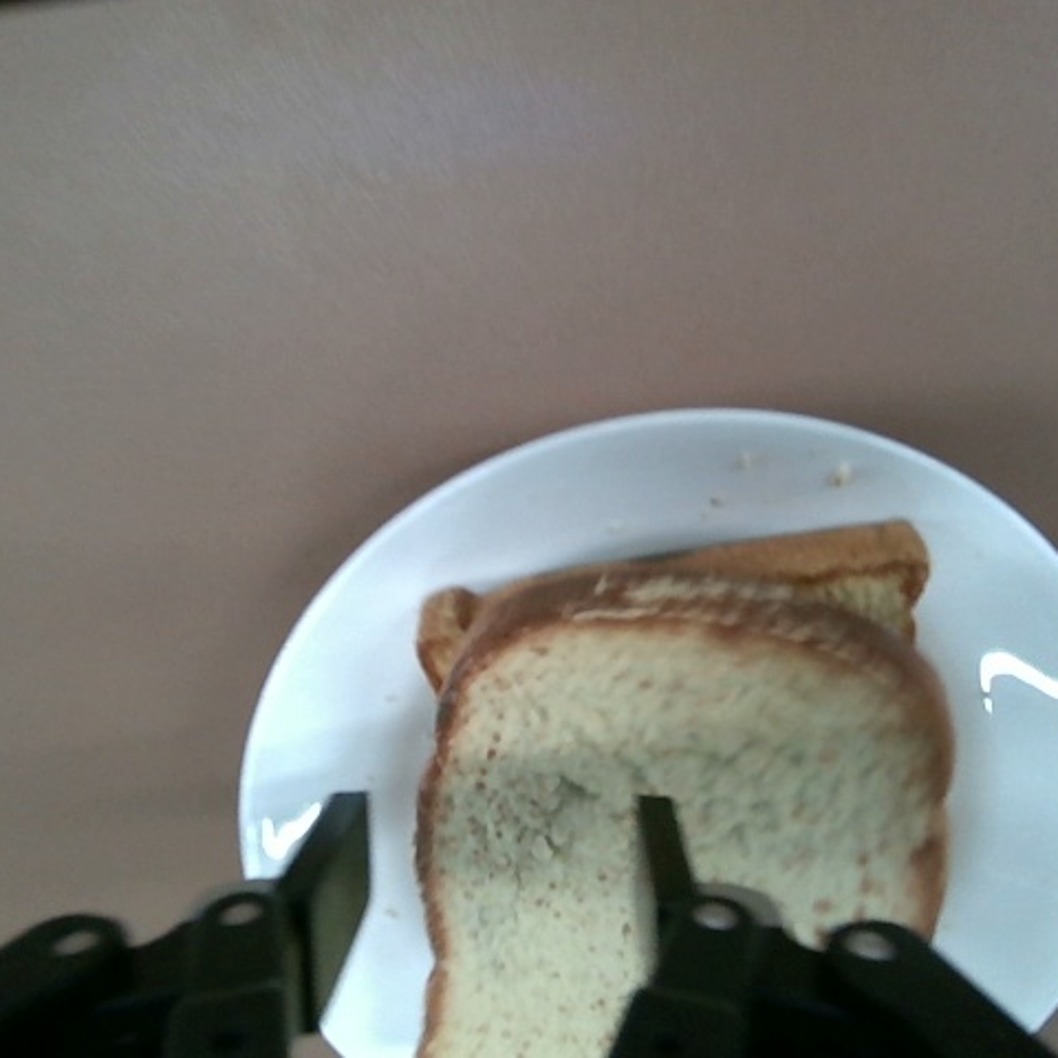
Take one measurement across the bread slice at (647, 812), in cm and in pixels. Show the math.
Physical span ≈ 11.3 cm
Endpoints: (419, 812), (942, 812)
Span in pixels = 942 − 419 = 523 px
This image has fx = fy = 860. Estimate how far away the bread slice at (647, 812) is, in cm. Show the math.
Distance from the camera = focal length × physical span ÷ span in pixels = 860 × 11.3 ÷ 523 = 18.6 cm
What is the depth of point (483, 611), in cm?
19.6
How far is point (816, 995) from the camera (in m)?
0.105
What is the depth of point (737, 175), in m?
0.202
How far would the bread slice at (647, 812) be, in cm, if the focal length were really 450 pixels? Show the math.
Distance from the camera = focal length × physical span ÷ span in pixels = 450 × 11.3 ÷ 523 = 9.7 cm
